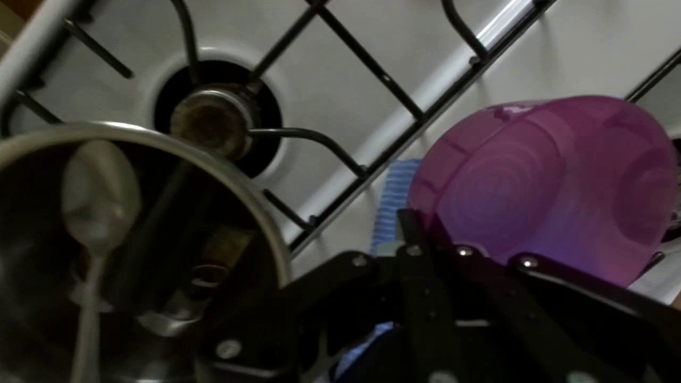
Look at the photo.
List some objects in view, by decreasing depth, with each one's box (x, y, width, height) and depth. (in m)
- blue cloth: [335, 160, 85, 218], 0.309 m
- white gas stove: [0, 0, 681, 274], 0.308 m
- metal pot: [0, 122, 290, 261], 0.230 m
- metal spoon: [61, 140, 81, 243], 0.213 m

